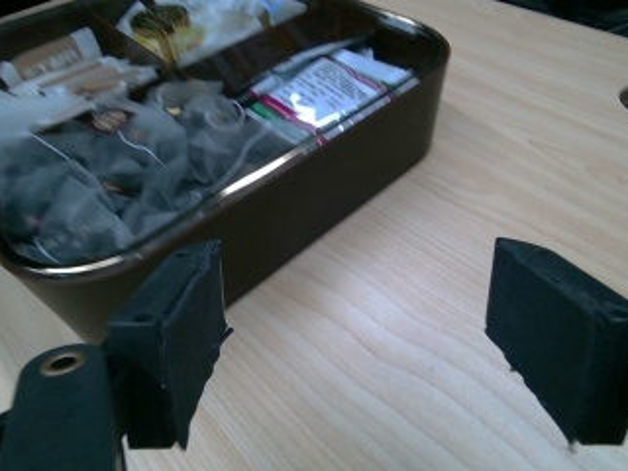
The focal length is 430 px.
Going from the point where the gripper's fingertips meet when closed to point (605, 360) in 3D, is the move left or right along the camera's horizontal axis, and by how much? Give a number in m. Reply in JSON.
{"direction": "right", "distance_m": 0.036}

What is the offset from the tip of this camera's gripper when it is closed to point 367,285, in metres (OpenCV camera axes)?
(0.017, 0.019, 0.106)

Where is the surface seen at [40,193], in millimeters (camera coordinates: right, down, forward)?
(-123, -19, 192)

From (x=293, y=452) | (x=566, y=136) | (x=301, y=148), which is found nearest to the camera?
(x=293, y=452)

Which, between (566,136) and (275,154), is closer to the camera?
(275,154)

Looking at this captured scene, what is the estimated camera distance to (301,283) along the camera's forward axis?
22.0cm

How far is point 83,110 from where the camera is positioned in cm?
23.3

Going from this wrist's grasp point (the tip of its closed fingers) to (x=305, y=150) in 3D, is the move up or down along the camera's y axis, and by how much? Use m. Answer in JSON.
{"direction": "up", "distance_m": 0.044}

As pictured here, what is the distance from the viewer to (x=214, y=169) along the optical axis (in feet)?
0.65

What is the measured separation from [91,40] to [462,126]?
26.8cm

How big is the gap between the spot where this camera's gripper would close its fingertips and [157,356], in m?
0.06

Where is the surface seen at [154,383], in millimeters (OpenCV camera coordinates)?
(-25, 23, 67)

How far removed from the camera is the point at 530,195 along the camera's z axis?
0.25 metres

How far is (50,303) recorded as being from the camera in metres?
0.17

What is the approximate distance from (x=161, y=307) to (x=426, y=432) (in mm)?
141

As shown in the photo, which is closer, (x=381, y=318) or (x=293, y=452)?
(x=293, y=452)

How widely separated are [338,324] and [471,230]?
9.5 centimetres

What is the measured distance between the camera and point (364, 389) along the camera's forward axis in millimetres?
184

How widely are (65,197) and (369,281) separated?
147mm

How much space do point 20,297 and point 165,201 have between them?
10.5 cm

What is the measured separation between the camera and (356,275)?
222mm

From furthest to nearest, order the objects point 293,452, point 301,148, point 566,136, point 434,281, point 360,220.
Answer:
point 566,136 > point 360,220 > point 434,281 > point 301,148 > point 293,452

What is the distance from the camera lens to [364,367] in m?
0.19

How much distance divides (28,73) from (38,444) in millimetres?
315

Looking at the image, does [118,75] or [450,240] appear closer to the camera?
[450,240]

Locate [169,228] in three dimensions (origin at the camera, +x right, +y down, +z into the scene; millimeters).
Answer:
(-55, -3, 162)

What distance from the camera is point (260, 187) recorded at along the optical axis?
0.18m
